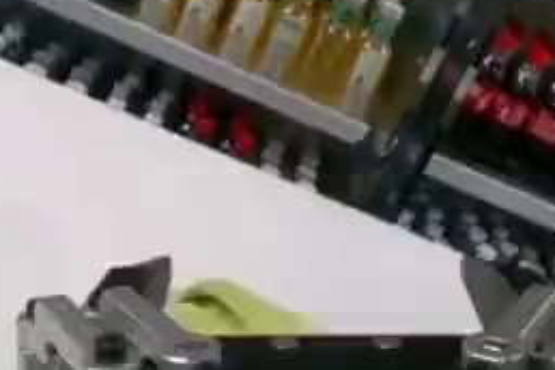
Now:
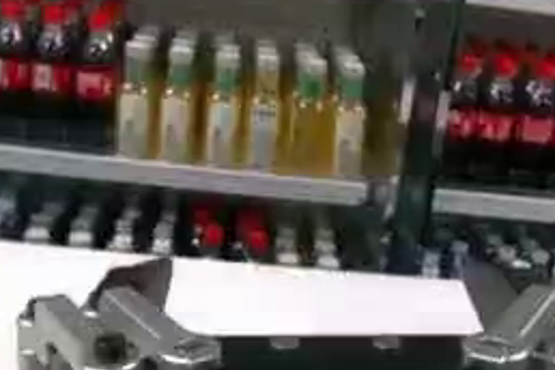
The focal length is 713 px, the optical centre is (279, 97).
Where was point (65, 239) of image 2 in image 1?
[64, 81]
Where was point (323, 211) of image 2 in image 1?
[317, 140]
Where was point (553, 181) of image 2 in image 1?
[546, 182]
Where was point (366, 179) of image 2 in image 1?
[369, 122]
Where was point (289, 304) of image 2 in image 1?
[271, 211]
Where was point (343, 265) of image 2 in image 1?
[317, 195]
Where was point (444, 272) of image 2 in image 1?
[417, 229]
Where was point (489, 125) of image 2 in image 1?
[504, 109]
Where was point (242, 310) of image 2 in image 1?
[224, 202]
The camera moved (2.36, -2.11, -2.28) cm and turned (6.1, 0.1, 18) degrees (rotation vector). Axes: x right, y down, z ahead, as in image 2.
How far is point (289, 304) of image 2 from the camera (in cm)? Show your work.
Match in image 1: (271, 211)
Lens distortion: small
With the camera's turn undone = (271, 211) rotated by (-6.1, -0.1, -18) degrees = (318, 286)
Shift in x = 318 − 289 = 29 px
Pixels from centre = 318 − 279 = 39 px
Depth = (focal length × move right − pixels from centre × move ahead) / shift = (713 × 2.36 − 39 × (-2.28)) / 29 = (1682.68 − (-88.92)) / 29 = 1771.6 / 29 = 61.1 cm
